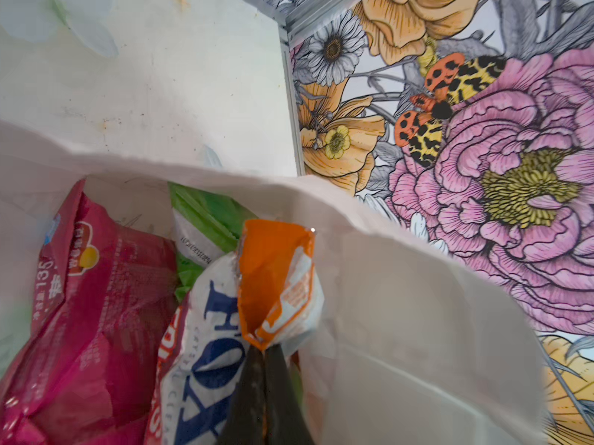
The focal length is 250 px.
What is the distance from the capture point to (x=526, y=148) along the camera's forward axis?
369mm

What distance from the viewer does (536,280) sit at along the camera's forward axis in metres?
0.384

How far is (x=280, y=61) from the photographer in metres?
0.454

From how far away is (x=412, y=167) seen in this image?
17.69 inches

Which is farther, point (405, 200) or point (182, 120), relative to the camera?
point (405, 200)

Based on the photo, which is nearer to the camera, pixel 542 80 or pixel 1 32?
pixel 1 32

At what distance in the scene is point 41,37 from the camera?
189mm

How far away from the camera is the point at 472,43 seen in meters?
0.381

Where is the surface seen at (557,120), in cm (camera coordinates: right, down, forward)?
(31.6, -11.8, 34.9)

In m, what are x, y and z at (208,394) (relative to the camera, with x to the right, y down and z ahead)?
(-0.031, 0.055, 0.084)

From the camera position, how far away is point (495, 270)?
40.8cm

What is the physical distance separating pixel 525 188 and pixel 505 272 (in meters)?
0.112

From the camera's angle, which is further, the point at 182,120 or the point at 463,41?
the point at 463,41

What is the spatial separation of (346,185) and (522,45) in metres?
0.292

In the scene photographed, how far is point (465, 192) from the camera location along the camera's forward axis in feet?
1.355

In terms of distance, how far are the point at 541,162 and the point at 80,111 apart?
53.9cm

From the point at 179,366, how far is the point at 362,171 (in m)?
0.468

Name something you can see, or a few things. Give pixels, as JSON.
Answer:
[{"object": "pink packet", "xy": [98, 307]}]
